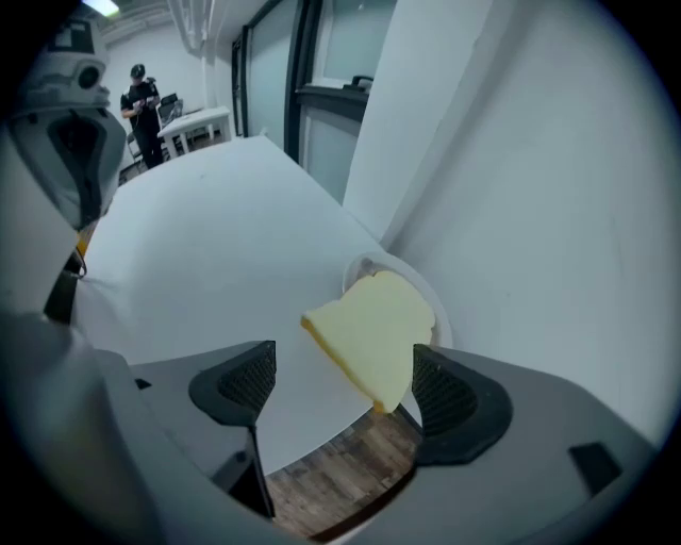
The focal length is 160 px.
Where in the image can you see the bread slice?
(372, 334)

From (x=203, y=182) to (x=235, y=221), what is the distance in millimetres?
170

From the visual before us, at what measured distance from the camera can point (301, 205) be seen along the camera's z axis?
27.7 cm

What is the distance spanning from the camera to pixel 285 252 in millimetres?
218

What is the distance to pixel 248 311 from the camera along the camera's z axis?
6.52 inches

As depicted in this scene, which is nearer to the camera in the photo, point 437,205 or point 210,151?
point 437,205

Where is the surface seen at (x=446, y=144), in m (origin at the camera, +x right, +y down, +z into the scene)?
(0.120, -0.145, 0.137)

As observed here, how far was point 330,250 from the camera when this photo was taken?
0.791 ft

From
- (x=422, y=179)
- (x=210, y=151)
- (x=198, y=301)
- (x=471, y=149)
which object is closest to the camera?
(x=471, y=149)

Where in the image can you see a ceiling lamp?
[100,7]

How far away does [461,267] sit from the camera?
0.192 metres

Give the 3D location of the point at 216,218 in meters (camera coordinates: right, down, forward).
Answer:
(-0.204, -0.084, 0.216)

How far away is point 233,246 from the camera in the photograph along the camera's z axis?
200 millimetres

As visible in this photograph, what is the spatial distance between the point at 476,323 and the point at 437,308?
6.9cm

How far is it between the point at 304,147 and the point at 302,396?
3.597 ft

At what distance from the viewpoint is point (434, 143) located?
0.132 m

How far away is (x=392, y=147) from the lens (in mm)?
167

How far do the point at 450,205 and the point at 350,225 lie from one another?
16.5 cm

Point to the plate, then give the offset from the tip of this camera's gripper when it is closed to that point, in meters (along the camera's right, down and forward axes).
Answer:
[356, 266], offset (0.028, -0.058, 0.112)

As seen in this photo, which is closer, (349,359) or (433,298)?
(349,359)
